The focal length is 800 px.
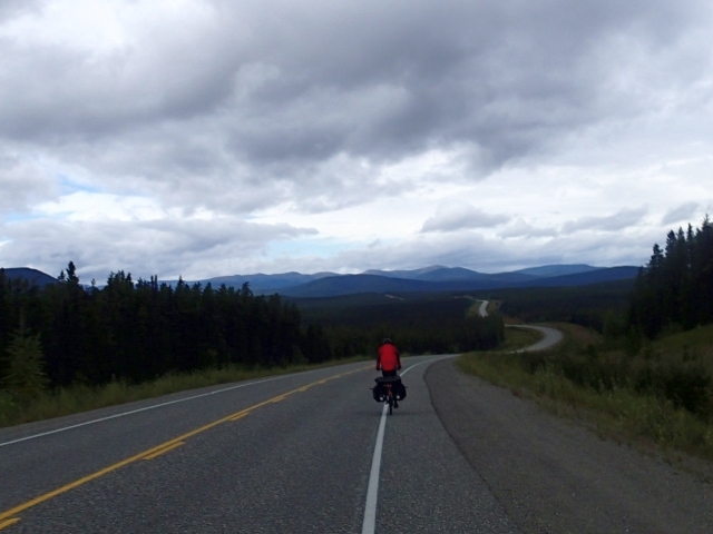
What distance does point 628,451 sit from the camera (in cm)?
1273

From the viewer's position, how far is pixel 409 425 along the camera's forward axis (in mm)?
16053

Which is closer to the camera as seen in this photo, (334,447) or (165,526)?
(165,526)

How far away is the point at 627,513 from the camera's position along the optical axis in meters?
8.08

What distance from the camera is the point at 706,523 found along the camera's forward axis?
304 inches

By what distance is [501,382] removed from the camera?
2994 centimetres

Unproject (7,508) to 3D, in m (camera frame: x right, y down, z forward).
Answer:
(-3.63, 2.52, 8.34)

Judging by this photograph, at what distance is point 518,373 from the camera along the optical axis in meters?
34.9

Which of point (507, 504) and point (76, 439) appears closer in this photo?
point (507, 504)

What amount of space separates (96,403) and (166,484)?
14.9 meters

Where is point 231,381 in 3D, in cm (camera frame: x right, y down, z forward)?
(-577, 526, 3700)

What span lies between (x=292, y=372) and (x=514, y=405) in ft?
98.8

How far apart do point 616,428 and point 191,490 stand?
969 cm

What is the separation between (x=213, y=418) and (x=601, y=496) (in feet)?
33.8

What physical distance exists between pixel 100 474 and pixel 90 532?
10.5 feet

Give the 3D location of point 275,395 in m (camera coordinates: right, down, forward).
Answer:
(-2.46, 3.92, 24.49)

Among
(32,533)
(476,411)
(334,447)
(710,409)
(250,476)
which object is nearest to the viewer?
(32,533)

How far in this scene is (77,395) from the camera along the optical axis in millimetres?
25232

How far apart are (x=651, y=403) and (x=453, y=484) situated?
12876mm

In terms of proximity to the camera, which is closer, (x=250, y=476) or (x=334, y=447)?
(x=250, y=476)

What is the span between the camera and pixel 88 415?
20.0m

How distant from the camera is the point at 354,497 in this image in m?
8.83

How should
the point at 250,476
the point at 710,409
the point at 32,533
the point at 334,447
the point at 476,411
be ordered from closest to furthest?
the point at 32,533 → the point at 250,476 → the point at 334,447 → the point at 476,411 → the point at 710,409
